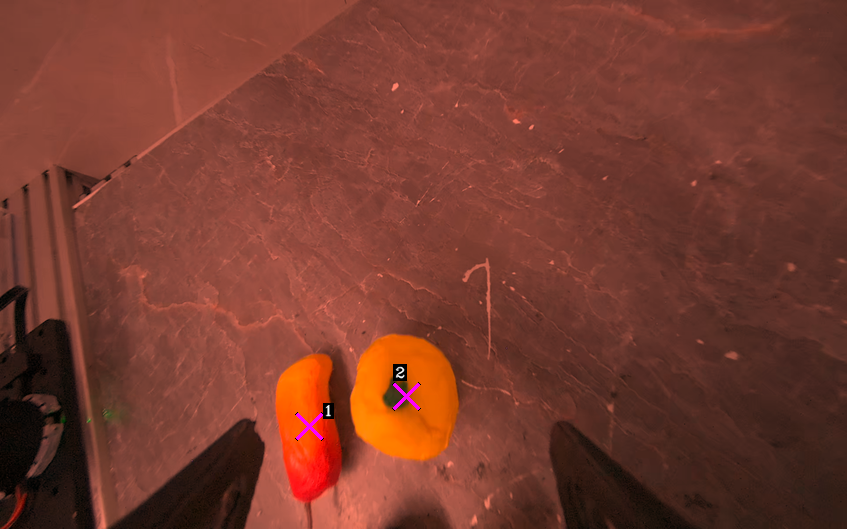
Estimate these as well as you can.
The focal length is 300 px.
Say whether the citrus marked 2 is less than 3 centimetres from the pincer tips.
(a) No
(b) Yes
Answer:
a
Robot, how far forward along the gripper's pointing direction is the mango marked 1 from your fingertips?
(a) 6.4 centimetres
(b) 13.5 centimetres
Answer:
a
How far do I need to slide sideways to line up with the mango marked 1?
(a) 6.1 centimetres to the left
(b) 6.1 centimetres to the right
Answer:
a
